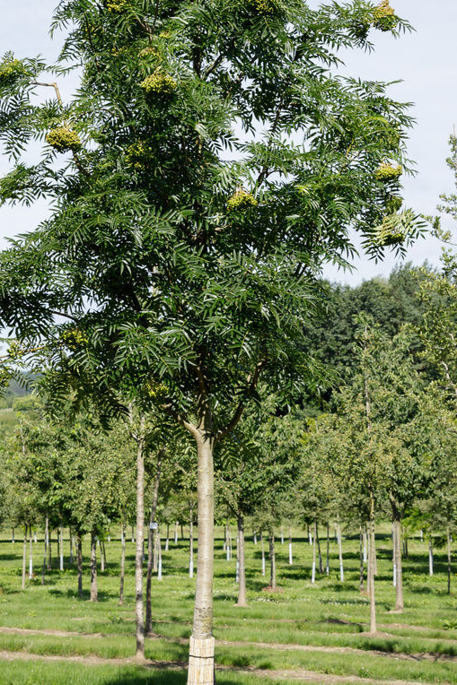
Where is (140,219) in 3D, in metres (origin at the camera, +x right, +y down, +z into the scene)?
(-1.13, -1.59, 10.32)

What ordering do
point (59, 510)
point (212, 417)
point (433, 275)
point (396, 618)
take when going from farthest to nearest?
point (59, 510) → point (396, 618) → point (433, 275) → point (212, 417)

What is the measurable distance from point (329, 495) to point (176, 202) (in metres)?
35.4

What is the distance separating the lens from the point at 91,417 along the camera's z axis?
707 inches

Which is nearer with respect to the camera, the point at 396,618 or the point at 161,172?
the point at 161,172

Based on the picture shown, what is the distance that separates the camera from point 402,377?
168 ft

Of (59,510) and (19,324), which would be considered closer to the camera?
(19,324)

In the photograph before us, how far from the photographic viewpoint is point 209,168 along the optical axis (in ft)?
36.7

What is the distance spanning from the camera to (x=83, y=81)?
12121 millimetres

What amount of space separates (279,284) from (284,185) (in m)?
2.04

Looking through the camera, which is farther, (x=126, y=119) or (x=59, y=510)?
(x=59, y=510)

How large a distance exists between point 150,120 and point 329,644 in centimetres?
2111

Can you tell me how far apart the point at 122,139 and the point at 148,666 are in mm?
15067

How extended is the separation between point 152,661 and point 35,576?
1462 inches

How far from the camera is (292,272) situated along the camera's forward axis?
11373mm

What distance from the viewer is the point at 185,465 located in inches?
1410

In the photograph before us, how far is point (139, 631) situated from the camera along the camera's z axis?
22487 mm

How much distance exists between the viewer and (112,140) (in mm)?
11880

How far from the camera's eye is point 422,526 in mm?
57656

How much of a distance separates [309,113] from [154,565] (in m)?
52.0

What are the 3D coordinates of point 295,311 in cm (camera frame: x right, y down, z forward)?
(89, -41, 1077)

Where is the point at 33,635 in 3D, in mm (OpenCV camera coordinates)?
(-6414, 9611, 27119)

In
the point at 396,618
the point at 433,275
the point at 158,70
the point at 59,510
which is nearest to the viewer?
the point at 158,70
